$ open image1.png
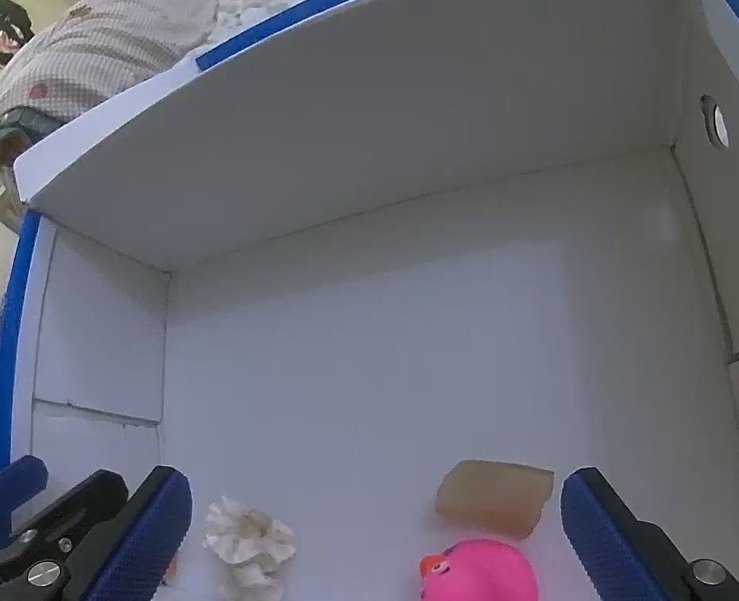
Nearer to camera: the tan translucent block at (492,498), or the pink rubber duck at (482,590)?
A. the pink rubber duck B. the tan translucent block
A.
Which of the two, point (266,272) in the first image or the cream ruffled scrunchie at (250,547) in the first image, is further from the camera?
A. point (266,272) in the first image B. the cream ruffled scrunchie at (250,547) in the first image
A.
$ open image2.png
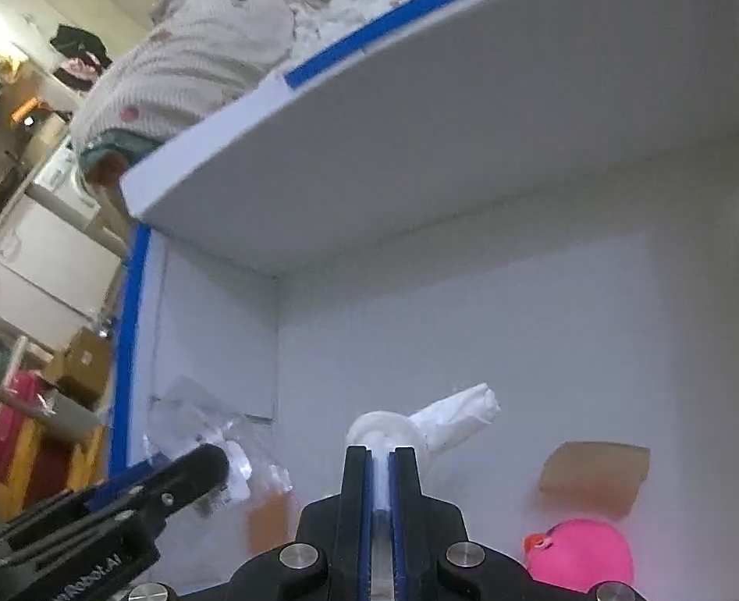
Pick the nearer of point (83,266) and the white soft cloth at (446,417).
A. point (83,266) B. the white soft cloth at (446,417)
B.
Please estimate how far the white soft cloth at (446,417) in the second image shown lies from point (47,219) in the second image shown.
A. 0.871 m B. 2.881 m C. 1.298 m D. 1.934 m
B.
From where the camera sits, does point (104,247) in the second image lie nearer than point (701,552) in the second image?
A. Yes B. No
B.
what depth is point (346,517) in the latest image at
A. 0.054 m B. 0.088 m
B.
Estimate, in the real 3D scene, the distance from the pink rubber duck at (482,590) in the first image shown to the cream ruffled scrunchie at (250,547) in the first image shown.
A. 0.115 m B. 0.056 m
A.
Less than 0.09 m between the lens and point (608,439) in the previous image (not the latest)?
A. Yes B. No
B.
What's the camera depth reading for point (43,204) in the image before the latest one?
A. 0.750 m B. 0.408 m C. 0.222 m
C.
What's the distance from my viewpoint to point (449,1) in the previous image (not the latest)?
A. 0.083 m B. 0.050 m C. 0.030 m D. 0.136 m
D.
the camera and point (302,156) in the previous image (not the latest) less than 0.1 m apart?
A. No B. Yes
A.
